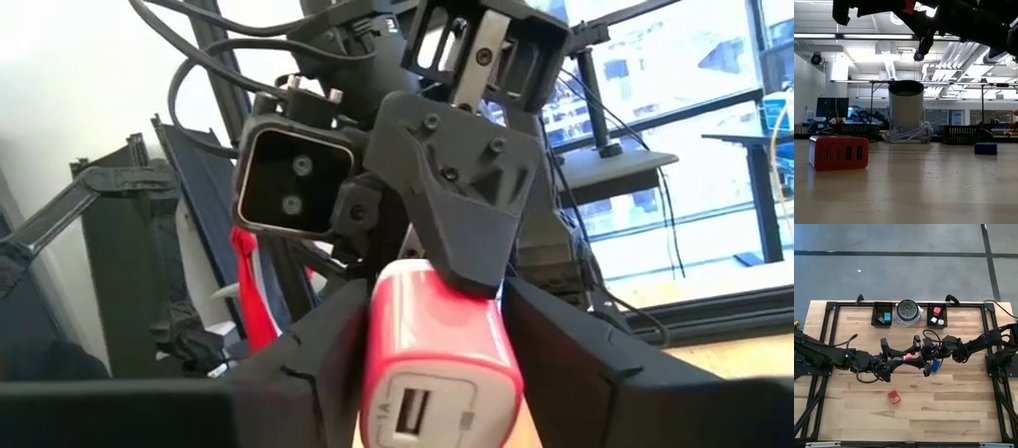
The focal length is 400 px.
claw tip to the USB port located at (416, 410) distance: 4.0 centimetres
